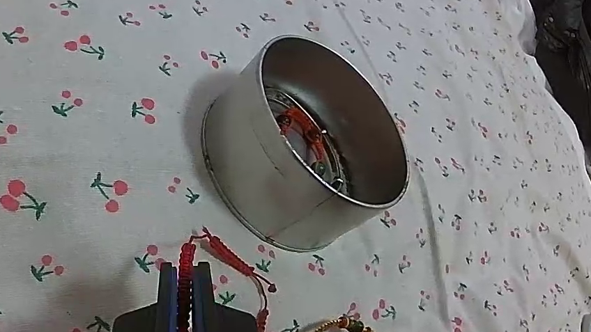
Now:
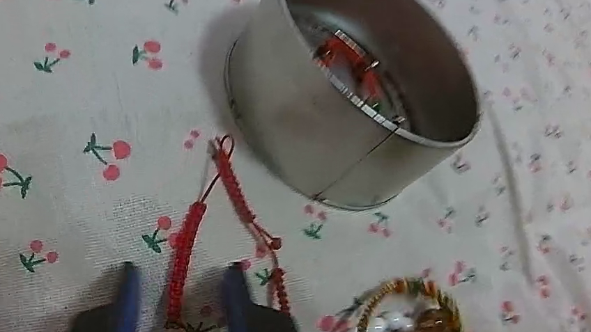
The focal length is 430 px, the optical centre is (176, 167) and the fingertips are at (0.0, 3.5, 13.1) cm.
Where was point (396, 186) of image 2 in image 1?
[333, 234]
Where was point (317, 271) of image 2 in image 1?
[265, 298]
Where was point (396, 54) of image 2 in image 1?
[343, 125]
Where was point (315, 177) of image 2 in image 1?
[269, 223]
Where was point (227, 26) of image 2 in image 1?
[207, 90]
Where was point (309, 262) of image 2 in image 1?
[259, 290]
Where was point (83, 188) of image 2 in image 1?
[89, 217]
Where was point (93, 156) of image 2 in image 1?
[97, 191]
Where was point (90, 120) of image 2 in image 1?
[97, 161]
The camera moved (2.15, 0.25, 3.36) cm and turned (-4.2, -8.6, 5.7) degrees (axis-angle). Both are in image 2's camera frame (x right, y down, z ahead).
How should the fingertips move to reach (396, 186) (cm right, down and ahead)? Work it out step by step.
Match in image 1: (333, 234)
Lens distortion: too large to triangulate
Estimated depth ~ 14.9 cm
Right of the camera ~ 8.4 cm
Down from the camera ~ 0.7 cm
Offset = (right, down, depth) - fingertips = (8.4, 0.7, 14.9) - (0.0, 3.5, 13.1) = (8.4, -2.8, 1.8) cm
Between the fingers? no
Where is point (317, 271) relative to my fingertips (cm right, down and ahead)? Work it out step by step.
Match in image 1: (265, 298)
Lens distortion: too large to triangulate
Estimated depth ~ 14.5 cm
Right of the camera ~ 5.1 cm
Down from the camera ~ 3.7 cm
Offset = (right, down, depth) - fingertips = (5.1, 3.7, 14.5) - (0.0, 3.5, 13.1) = (5.1, 0.2, 1.4) cm
Between the fingers? no
